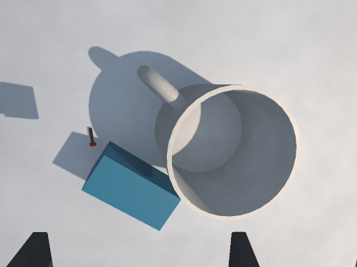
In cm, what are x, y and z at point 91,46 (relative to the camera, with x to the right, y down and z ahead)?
(-7.5, -7.5, 22.2)

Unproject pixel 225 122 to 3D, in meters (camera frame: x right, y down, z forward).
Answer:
(0.046, -0.011, 0.252)

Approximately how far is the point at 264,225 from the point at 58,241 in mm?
216

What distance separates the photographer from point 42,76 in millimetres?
220

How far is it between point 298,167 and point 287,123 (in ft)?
0.429

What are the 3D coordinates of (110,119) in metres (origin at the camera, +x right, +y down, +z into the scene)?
(-0.062, -0.013, 0.237)

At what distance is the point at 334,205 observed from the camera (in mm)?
298

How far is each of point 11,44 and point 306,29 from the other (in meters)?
0.266

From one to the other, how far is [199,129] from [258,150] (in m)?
0.059

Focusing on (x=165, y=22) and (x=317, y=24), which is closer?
(x=165, y=22)

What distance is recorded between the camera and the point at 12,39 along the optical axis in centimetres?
21.2

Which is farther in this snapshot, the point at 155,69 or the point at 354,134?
the point at 354,134

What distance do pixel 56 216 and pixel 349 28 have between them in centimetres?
34.1

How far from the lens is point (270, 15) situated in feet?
0.800

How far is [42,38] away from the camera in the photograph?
215 mm

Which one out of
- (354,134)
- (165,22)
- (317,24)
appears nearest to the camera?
(165,22)

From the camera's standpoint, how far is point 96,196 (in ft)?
0.647

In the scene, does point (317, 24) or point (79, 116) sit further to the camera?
point (317, 24)

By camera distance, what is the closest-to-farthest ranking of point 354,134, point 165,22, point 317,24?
point 165,22 → point 317,24 → point 354,134

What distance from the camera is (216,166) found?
259 mm

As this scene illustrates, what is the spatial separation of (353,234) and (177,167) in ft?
0.784

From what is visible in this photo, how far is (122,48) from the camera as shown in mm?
227

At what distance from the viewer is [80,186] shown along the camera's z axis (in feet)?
0.799
